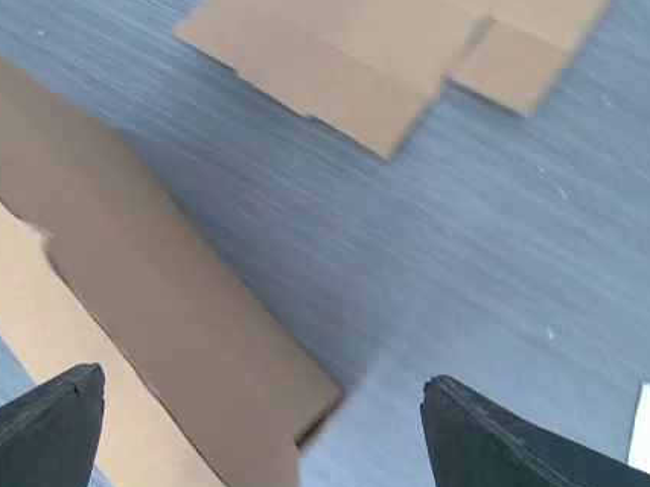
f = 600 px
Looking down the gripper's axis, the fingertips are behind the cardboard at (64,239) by 7 cm.
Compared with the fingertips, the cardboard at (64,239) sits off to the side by 7 cm left.
